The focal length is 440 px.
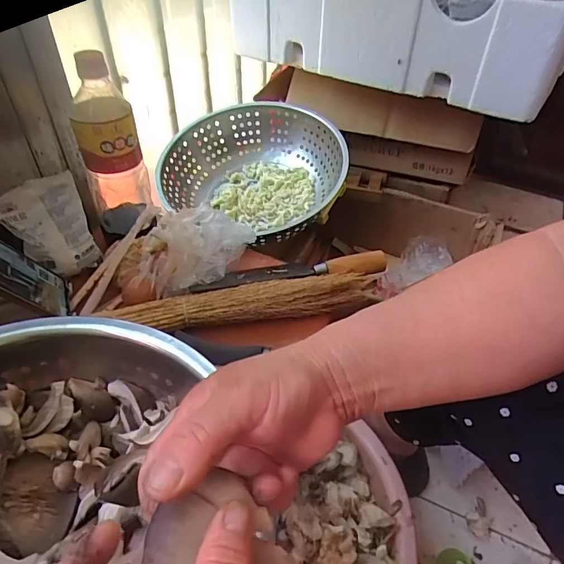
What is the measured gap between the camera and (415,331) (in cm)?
26.7

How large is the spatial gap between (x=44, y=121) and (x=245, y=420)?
53.9cm

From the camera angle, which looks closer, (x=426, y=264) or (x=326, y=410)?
(x=326, y=410)

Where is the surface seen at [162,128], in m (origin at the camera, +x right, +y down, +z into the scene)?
(-0.228, -0.293, 0.831)

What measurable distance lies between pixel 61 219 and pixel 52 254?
0.048m

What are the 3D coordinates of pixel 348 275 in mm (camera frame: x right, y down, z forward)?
(87, -8, 576)

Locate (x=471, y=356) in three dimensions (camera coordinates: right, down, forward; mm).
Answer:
(116, 46, 267)

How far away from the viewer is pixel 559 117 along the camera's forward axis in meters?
1.097

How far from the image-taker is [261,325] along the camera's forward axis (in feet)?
1.908

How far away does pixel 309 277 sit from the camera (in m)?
0.570

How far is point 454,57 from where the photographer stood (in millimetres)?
658

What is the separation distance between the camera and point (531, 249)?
0.952 feet

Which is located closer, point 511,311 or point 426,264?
point 511,311

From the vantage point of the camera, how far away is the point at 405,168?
89.6 centimetres

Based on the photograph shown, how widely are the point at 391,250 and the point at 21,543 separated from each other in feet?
2.701

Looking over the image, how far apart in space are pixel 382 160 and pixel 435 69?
9.23 inches

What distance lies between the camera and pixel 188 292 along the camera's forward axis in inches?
22.33

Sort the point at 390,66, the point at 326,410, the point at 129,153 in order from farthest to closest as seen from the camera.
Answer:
the point at 390,66, the point at 129,153, the point at 326,410

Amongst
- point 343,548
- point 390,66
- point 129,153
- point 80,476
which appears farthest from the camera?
point 390,66

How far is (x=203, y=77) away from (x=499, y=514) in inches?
38.32

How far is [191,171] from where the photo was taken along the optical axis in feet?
2.807

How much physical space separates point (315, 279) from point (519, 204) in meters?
0.987

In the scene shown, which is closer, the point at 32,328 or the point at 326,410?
the point at 326,410
